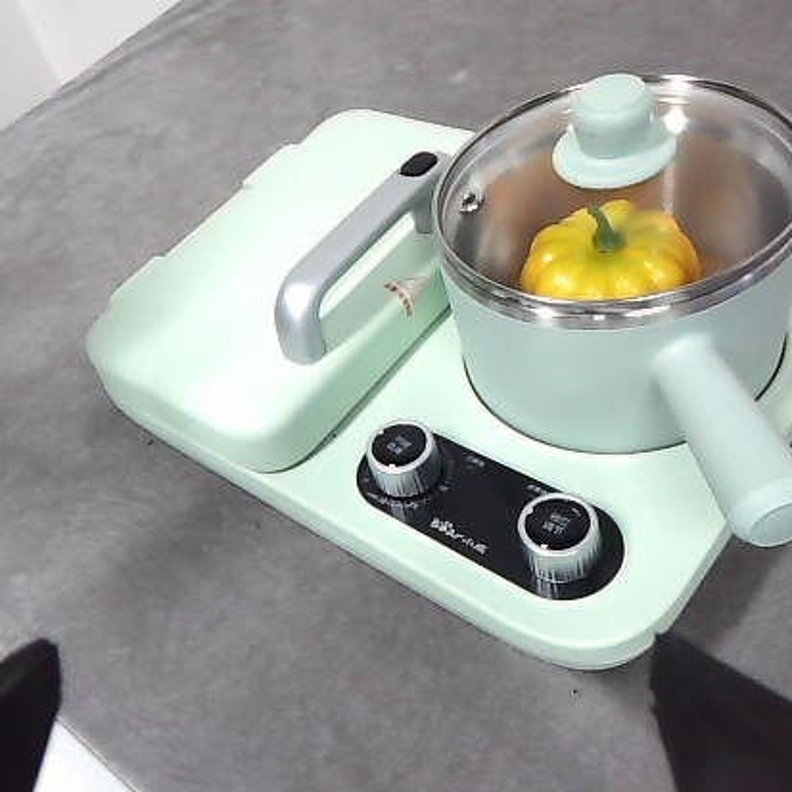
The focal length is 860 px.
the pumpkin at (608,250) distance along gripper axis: 0.31 m
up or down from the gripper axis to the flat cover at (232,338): Down
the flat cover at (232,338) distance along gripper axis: 0.35 m
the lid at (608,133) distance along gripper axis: 0.25 m
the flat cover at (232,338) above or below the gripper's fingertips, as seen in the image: Above
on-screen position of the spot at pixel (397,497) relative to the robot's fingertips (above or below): Above
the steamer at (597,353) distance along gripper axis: 0.23 m
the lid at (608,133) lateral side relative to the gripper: Right
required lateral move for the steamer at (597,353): Right
